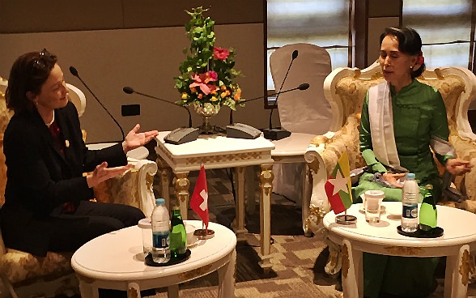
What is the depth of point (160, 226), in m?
2.039
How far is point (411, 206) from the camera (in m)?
2.316
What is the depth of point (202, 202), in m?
2.240
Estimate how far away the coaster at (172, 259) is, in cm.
205.7
